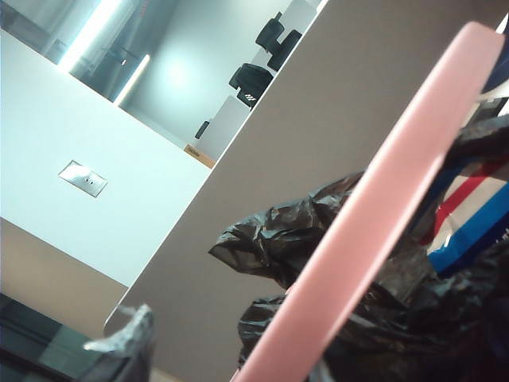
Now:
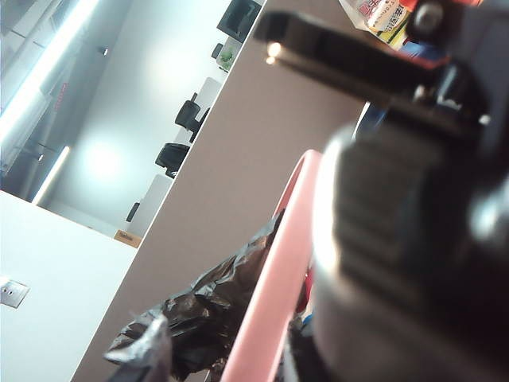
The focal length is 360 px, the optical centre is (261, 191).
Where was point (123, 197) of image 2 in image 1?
[194, 114]
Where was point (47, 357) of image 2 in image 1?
[117, 244]
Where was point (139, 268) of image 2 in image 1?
[216, 180]
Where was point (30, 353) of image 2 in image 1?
[104, 238]
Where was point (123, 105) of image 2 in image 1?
[205, 18]
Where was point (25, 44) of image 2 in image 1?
out of view
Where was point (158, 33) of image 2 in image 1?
out of view
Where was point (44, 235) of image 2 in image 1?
[124, 136]
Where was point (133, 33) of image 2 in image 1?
out of view
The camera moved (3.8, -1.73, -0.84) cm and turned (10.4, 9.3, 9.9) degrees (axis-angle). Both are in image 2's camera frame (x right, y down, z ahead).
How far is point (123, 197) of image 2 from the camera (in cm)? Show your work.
In image 1: (194, 114)
Lens distortion: small
Without the rotation = (194, 114) rotated by (-10.4, -9.3, -9.9) degrees = (126, 196)
Parallax in x = 126 - 123 = 3 px, too small to triangulate
Depth ≈ 555.7 cm
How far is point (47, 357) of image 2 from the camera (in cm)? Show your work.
In image 1: (117, 244)
Lens distortion: small
Without the rotation = (117, 244) rotated by (-10.4, -9.3, -9.9) degrees = (53, 354)
Parallax in x = 53 - 47 = 6 px, too small to triangulate
Depth ≈ 166.5 cm
